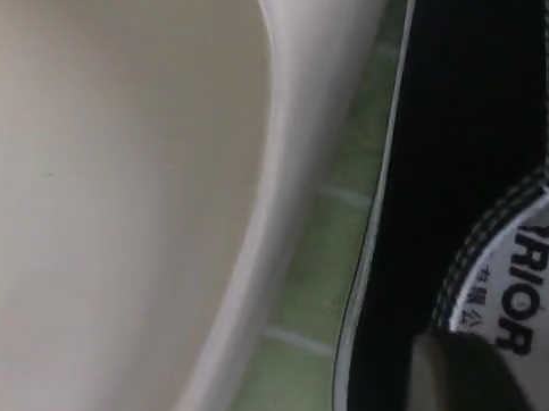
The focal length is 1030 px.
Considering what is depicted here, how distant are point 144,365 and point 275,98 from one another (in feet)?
0.263

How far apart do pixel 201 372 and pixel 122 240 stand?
1.65 inches

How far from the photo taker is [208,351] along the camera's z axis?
0.235 m

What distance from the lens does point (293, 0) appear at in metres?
0.204

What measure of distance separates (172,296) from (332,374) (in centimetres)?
5.3

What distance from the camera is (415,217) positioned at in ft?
0.760

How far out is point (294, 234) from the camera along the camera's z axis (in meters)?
0.248

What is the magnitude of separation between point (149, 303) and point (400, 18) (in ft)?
0.327

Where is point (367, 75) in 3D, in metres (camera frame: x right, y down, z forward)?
(0.025, -0.035, 0.278)

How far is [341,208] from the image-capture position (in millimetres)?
278

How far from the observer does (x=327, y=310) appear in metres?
0.279

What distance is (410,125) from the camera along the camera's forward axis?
0.237 meters

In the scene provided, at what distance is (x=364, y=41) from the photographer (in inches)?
9.78

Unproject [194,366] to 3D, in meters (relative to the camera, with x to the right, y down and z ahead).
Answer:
(-0.018, 0.037, 0.238)

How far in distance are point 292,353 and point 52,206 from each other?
7.6 centimetres

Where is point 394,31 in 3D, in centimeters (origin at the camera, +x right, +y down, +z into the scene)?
(3.1, -4.6, 27.6)

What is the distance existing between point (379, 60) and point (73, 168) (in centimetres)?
8.6

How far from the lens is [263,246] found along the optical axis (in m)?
0.228
